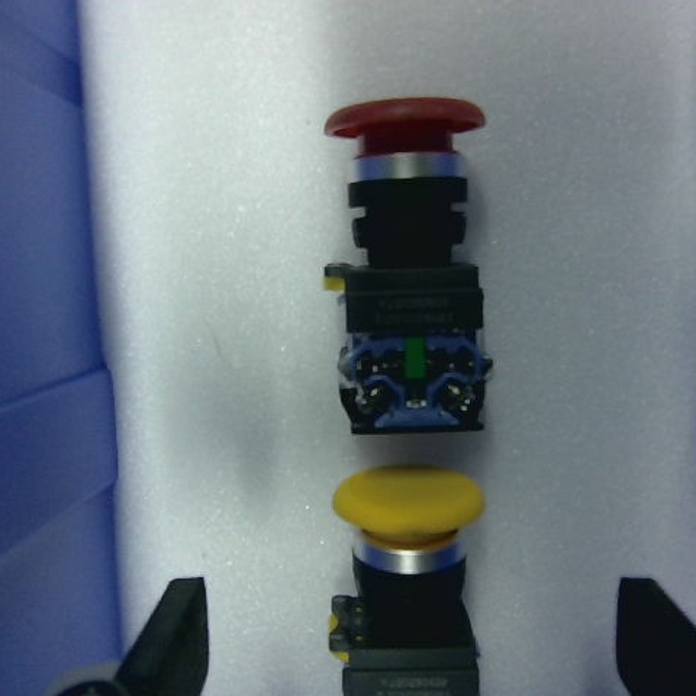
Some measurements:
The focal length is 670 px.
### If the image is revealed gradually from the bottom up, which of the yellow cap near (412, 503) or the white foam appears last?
The white foam

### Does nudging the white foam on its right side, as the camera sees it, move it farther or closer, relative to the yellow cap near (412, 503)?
Farther

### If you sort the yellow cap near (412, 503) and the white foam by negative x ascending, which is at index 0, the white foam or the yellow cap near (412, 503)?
The yellow cap

